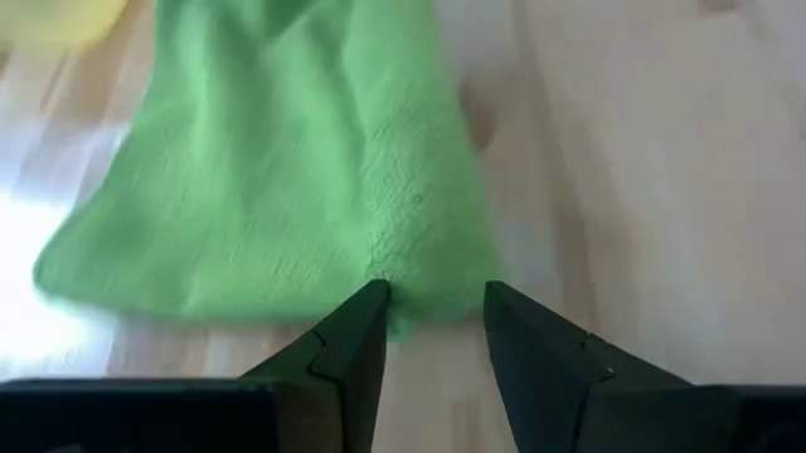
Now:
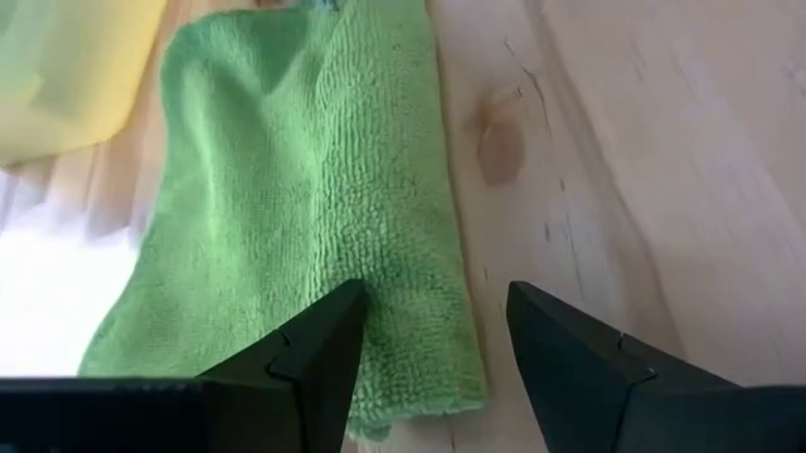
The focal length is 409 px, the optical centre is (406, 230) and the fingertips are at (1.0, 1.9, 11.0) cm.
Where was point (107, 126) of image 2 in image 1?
[85, 32]
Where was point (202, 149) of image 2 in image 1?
[192, 75]
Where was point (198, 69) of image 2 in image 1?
[201, 1]
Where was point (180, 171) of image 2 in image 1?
[166, 93]
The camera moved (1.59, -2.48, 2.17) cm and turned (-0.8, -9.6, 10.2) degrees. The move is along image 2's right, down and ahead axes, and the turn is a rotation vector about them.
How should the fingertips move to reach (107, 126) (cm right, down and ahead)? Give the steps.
Match in image 1: (85, 32)
Lens distortion: small
Corrected for the turn = (85, 32) rotated by (0.8, 9.6, -10.2) degrees = (156, 95)
Shift in x = 156 - 107 = 49 px
Pixels from centre = 156 - 406 = -250 px
Depth = (focal length × move right - pixels from centre × move ahead) / shift = (409 × 1.59 - (-250) × 2.17) / 49 = (650.31 - (-542.5)) / 49 = 1192.81 / 49 = 24.3 cm
Right of the camera ≈ -18.0 cm
Down from the camera ≈ -6.3 cm
Offset = (right, down, depth) - fingertips = (-18.0, -6.3, 24.3) - (1.0, 1.9, 11.0) = (-19.0, -8.2, 13.3) cm
Between the fingers? no
